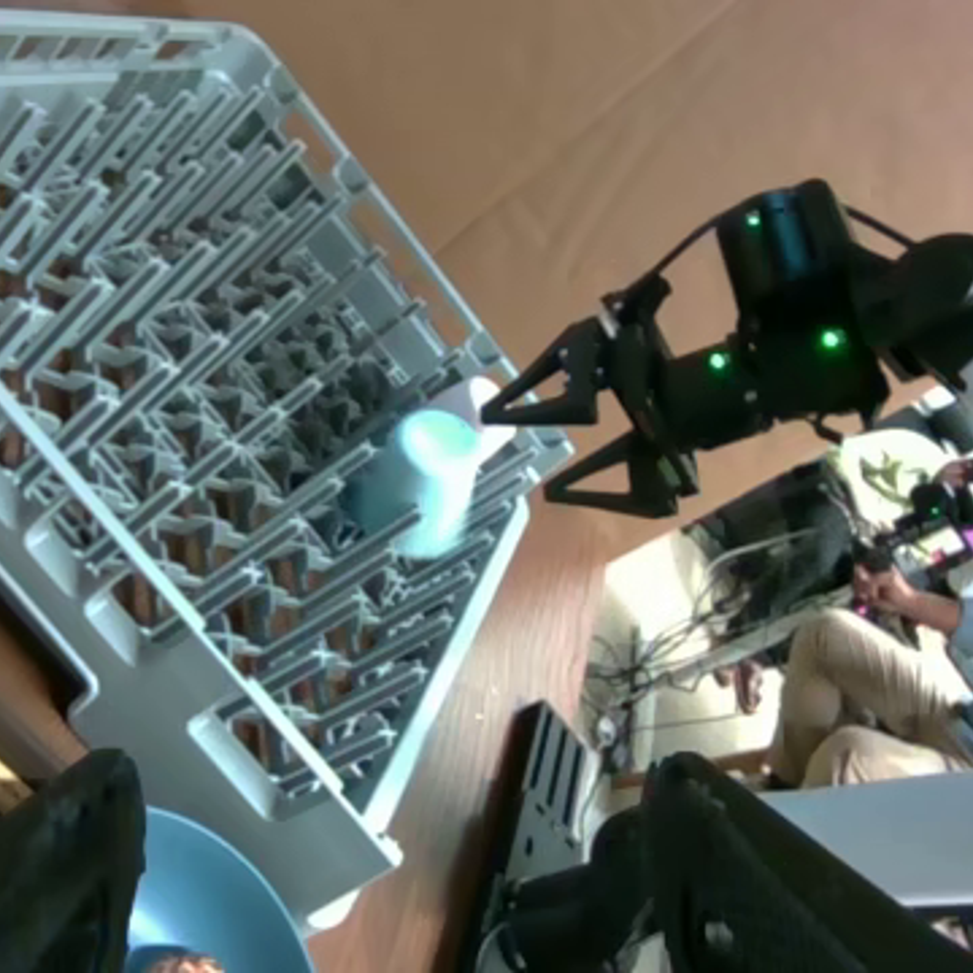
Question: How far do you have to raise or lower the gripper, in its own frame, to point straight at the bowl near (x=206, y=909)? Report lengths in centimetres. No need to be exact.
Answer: down by 27 cm

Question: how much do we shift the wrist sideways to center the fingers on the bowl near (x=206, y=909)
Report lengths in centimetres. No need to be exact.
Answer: left by 9 cm

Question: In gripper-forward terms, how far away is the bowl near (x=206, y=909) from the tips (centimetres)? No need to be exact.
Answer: 20 cm

